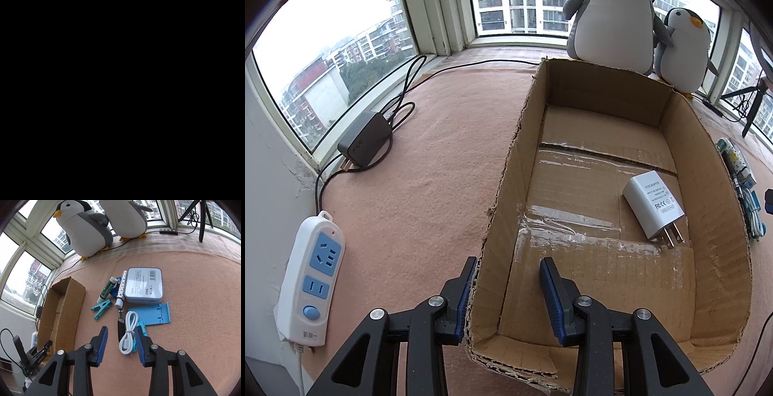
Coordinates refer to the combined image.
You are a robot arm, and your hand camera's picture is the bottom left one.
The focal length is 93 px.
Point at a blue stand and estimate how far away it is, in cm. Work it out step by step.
Position in the image: (150, 315)
Edges: (148, 305), (151, 325)
Size in the image = √((151 − 148)² + (325 − 305)²) = 20 px
Actual size ≈ 3.6 cm
Depth = focal length × actual size ÷ size in the image = 93 × 3.6 ÷ 20 = 16.7 cm
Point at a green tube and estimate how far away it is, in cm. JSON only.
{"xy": [106, 290], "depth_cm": 19.4}
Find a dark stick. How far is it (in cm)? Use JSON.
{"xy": [121, 328], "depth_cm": 16.7}
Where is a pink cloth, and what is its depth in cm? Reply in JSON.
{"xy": [196, 290], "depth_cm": 13.9}
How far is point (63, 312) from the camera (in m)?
0.186
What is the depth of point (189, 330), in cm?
12.4
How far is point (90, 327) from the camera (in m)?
0.212
